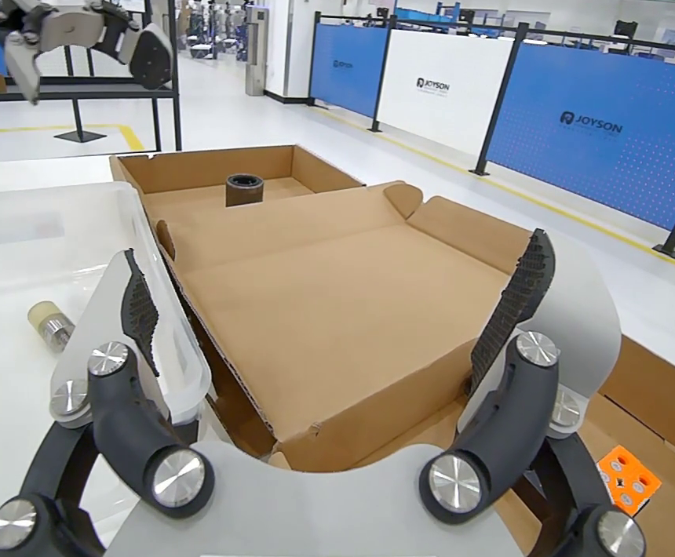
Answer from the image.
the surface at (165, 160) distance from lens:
57.5cm
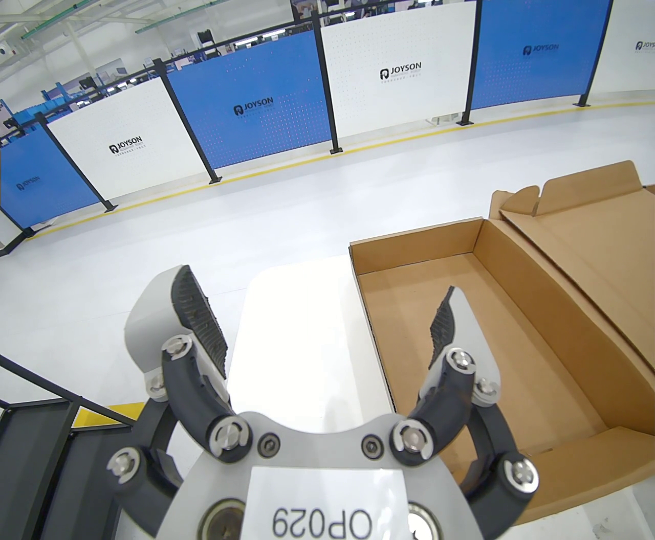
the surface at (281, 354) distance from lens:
33.4cm
